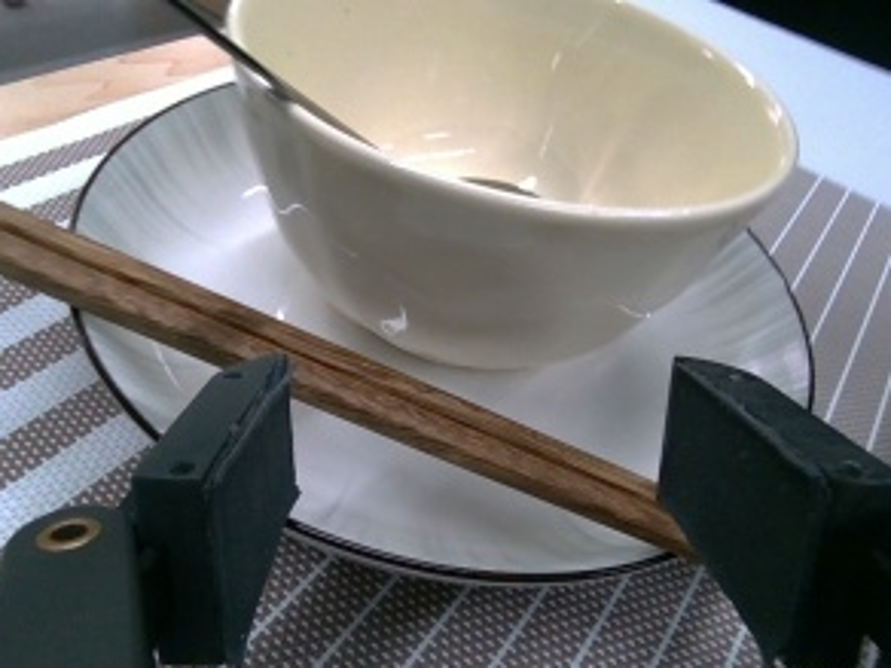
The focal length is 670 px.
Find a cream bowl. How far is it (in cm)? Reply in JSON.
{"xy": [556, 99], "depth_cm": 19.2}
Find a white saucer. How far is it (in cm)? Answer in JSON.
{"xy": [395, 510], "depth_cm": 13.3}
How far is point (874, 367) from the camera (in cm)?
21.0
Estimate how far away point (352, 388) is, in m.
0.108
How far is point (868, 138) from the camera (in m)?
0.332
